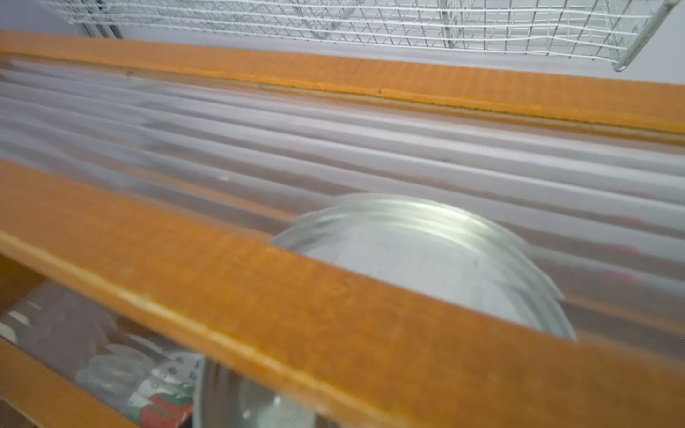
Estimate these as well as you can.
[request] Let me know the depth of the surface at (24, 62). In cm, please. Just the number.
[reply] 19.9
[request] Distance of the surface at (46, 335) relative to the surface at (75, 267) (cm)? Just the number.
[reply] 23.4
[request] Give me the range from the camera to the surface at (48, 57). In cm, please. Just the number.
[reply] 19.6
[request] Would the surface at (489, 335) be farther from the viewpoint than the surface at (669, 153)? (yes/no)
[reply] No
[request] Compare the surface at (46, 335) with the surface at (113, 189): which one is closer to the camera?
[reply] surface at (113, 189)
